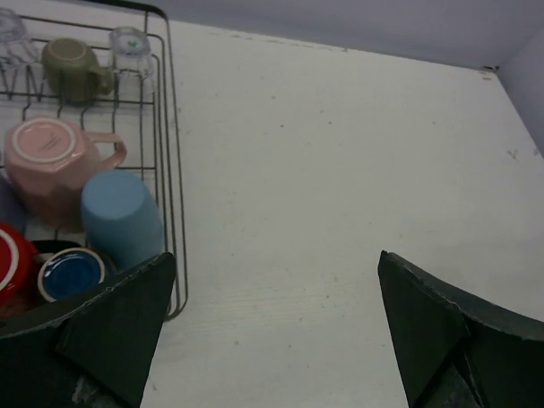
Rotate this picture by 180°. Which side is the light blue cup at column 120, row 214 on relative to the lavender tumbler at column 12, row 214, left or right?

left

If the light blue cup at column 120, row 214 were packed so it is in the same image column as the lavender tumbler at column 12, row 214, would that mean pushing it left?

yes

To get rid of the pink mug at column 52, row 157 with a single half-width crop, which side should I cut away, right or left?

left

